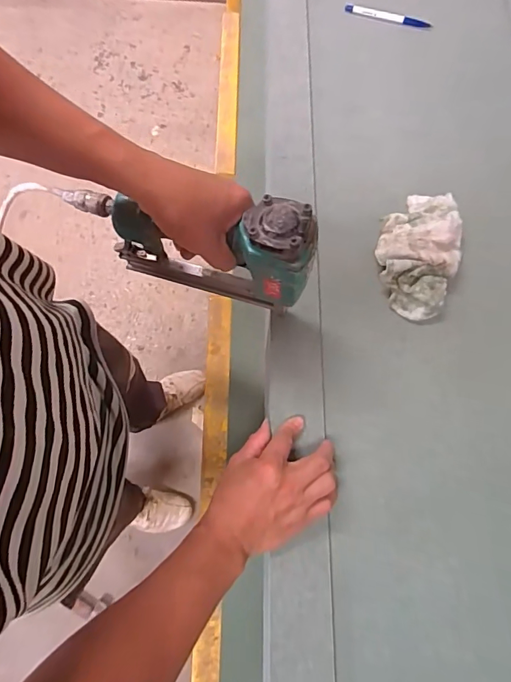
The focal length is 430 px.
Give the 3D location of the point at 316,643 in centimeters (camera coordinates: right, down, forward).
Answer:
(5.7, 28.5, 42.6)

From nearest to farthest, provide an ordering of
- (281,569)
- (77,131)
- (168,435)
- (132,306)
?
(77,131) < (281,569) < (168,435) < (132,306)

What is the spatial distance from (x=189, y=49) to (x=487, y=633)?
1.927 meters

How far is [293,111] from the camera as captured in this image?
631 millimetres

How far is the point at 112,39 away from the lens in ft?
5.556

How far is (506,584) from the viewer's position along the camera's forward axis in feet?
1.467

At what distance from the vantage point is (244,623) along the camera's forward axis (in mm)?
553

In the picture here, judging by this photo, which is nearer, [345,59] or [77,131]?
[77,131]

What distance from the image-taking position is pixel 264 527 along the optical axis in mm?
411

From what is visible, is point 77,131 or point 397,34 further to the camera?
point 397,34

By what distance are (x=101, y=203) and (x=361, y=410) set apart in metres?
0.359

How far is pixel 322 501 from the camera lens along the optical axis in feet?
1.410

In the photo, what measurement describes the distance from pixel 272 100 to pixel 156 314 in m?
0.822

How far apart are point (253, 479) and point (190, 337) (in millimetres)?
948

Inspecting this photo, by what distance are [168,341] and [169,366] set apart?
7.7cm

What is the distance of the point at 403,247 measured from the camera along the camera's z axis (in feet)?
1.729

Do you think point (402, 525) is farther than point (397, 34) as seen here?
No

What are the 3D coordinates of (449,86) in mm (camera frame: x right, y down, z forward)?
(305, -401, 664)

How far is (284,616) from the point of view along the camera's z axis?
43.0 cm

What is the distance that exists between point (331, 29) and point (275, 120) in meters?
0.224

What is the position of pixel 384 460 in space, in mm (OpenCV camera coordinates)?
(141, 130, 484)

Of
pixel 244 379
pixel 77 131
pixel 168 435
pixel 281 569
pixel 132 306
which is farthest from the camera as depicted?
pixel 132 306

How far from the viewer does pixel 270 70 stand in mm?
663
